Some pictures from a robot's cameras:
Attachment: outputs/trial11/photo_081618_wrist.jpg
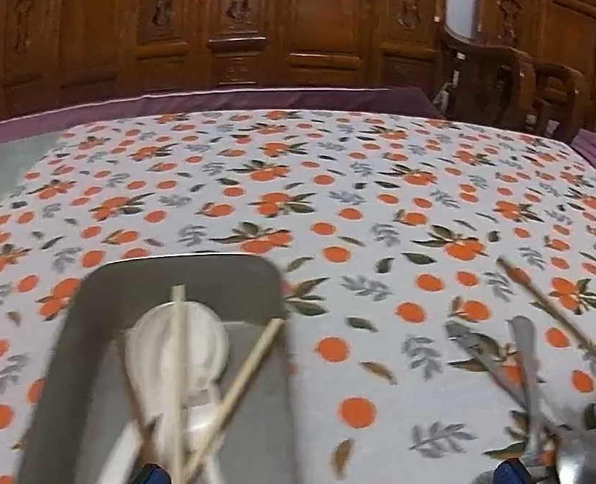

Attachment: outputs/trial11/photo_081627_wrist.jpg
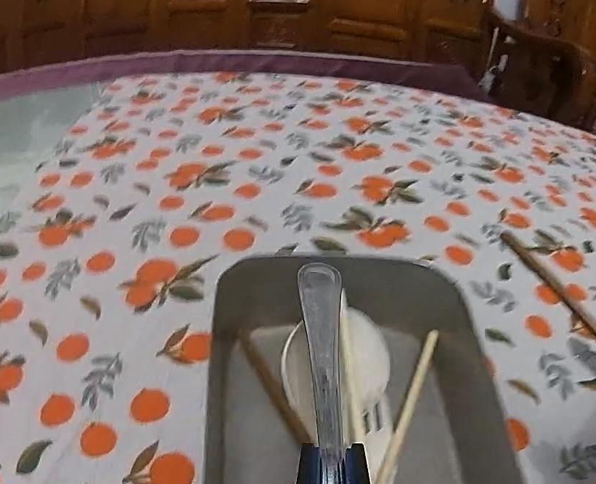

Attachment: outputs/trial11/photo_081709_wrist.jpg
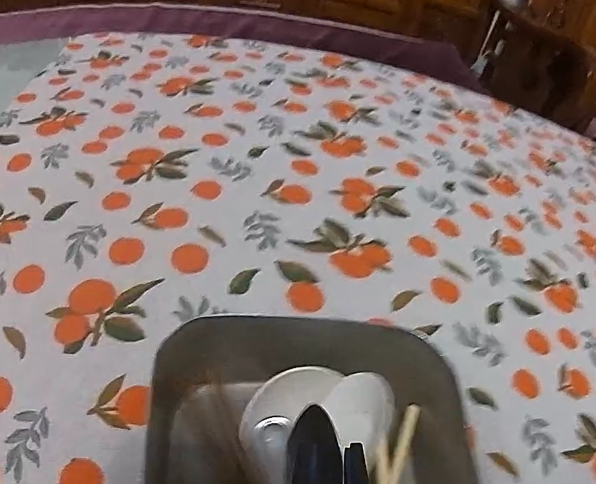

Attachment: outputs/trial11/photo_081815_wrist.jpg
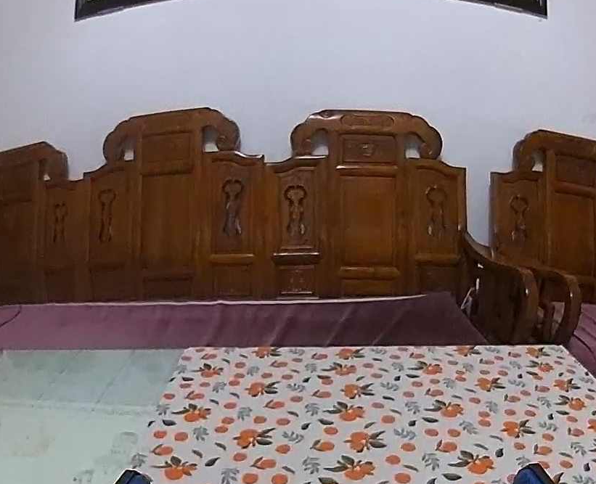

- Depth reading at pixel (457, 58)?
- 149.0 cm
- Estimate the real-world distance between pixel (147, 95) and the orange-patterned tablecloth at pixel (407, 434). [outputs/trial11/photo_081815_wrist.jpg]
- 148.8 cm
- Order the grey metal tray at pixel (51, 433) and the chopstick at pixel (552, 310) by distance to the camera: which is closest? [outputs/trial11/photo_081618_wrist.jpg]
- the grey metal tray
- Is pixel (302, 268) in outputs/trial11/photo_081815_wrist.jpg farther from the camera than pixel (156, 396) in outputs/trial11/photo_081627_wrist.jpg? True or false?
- true
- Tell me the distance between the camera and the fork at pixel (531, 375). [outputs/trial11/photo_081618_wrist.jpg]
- 25.5 cm
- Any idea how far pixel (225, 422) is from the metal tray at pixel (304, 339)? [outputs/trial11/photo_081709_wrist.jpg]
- 5.4 cm
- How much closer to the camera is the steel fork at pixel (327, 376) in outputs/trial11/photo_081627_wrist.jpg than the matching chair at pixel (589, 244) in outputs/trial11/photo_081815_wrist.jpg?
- 134.6 cm
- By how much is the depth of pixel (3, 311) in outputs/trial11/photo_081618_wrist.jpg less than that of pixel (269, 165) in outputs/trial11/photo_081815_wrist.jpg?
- 126.6 cm
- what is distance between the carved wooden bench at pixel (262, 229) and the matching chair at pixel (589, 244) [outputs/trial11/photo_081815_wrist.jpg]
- 124.8 cm
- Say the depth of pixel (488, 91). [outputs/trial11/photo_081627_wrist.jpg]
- 107.9 cm
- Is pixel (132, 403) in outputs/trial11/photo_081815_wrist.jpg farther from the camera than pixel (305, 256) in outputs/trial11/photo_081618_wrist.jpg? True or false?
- true
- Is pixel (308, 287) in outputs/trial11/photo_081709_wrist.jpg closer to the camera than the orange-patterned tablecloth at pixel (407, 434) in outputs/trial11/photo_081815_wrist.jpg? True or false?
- true
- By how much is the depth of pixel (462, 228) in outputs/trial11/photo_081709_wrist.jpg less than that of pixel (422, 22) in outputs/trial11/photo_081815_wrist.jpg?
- 113.3 cm
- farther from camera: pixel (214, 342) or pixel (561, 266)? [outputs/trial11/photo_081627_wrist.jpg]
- pixel (561, 266)
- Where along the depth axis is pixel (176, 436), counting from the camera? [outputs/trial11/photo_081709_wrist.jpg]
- 17.9 cm
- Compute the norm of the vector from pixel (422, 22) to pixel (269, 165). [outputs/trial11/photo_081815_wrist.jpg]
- 77.6 cm
